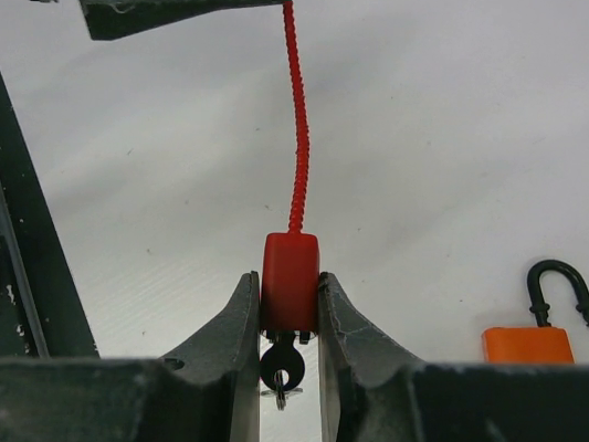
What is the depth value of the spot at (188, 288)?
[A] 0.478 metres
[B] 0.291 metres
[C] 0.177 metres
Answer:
[B]
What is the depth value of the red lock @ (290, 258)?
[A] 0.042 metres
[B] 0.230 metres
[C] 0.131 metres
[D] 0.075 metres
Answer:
[C]
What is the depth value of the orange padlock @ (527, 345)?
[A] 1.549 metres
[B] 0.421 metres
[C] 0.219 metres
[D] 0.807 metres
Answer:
[C]
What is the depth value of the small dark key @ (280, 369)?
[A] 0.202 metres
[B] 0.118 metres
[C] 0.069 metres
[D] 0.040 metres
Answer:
[B]
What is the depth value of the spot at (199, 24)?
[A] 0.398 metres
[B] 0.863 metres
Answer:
[A]
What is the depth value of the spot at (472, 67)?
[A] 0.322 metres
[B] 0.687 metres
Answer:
[A]
